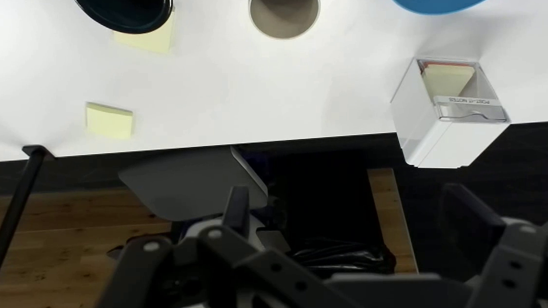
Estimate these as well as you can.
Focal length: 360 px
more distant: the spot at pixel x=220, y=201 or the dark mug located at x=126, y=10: The spot at pixel x=220, y=201.
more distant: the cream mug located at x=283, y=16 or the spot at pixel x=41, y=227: The spot at pixel x=41, y=227.
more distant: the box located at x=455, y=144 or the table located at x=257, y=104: The table.
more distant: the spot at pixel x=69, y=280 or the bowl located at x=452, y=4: The spot at pixel x=69, y=280.
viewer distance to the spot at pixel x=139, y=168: 138.6 cm.
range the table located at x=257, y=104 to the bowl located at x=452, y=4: 35.1 cm.
